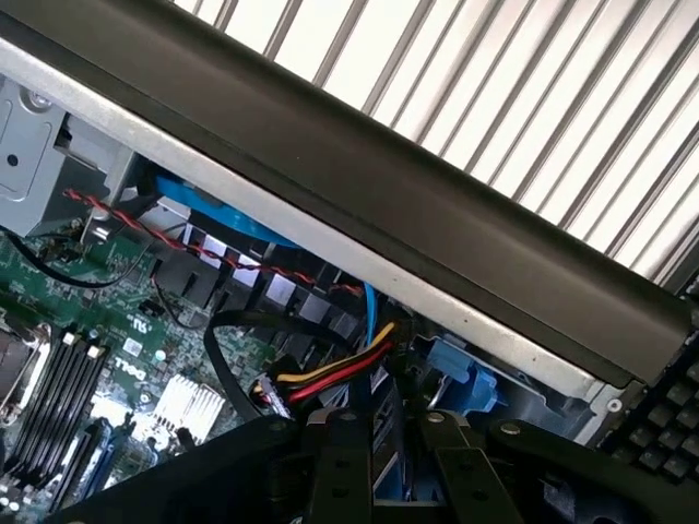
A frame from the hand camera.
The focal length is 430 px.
Find the distance between point (323, 265) and the camera.
~21 centimetres

Of the two, point (346, 418) and point (336, 58), which one is farther back?
Point (336, 58)

What's the straight distance from point (502, 117) over to point (487, 484)?
~27 centimetres

Guess how far point (47, 39) is from the lens.
~14 centimetres

the depth at point (553, 342)?
~15 centimetres

How far off is point (487, 484) from whoever took this picture?
~8 centimetres

